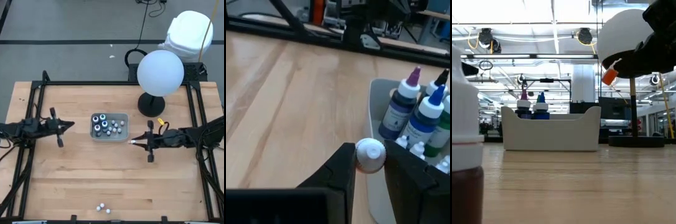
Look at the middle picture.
- From this photo, how wide is the white cap at (369, 154)? Answer in a sentence.
- Width-wise, the white cap at (369, 154) comes in at 1.3 centimetres.
- Looking at this photo, what's the depth of the white cap at (369, 154)? Answer in a sentence.
- The distance from the camera to the white cap at (369, 154) is 8.5 centimetres.
